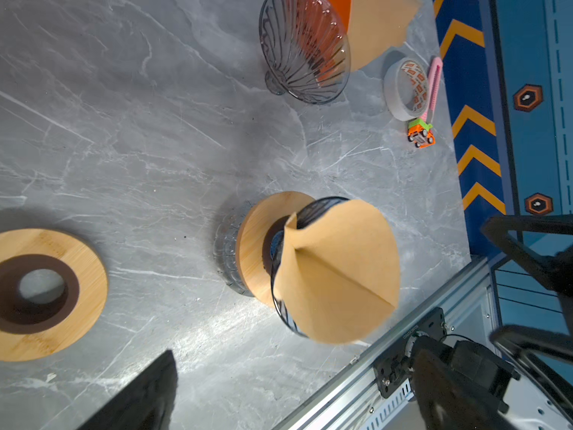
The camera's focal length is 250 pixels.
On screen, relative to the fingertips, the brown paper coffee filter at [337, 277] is higher.
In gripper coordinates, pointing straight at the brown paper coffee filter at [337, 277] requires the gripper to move down.
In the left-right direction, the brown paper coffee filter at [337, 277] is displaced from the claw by 3.7 centimeters right.
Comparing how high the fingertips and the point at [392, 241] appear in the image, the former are lower.
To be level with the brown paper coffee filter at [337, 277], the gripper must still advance 11.0 centimeters.
